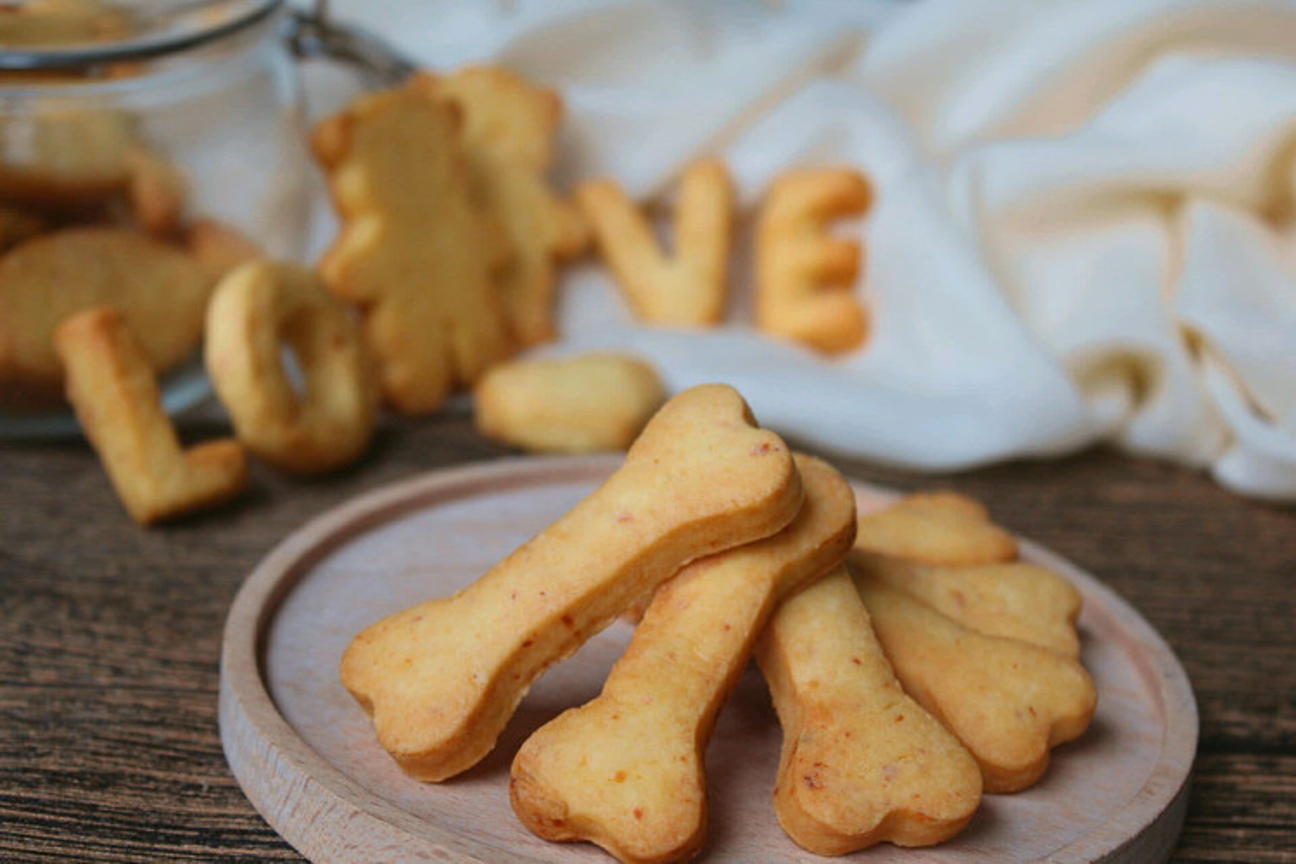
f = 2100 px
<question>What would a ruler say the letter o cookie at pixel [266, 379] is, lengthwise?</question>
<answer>~4.1 centimeters.</answer>
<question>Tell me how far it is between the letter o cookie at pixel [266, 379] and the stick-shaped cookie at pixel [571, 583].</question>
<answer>~11.8 centimeters.</answer>
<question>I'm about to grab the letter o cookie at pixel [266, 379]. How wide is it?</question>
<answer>~2.8 centimeters.</answer>
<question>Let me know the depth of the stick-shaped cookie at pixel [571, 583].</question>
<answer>~28.5 centimeters.</answer>
